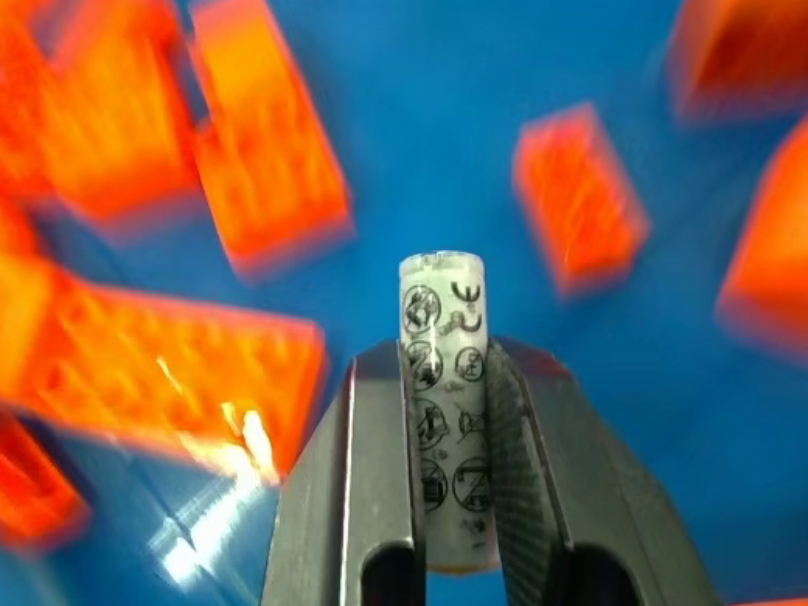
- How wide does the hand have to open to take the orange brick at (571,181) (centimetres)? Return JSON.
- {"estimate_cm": 2.3}
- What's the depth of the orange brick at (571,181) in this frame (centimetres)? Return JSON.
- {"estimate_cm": 13.5}
